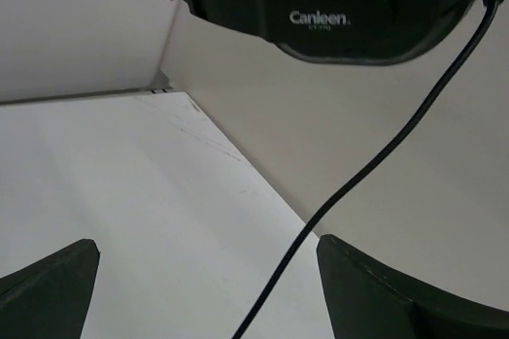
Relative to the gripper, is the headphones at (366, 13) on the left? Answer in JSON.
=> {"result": false}
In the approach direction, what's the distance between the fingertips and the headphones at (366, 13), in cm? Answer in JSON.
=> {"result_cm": 6.9}
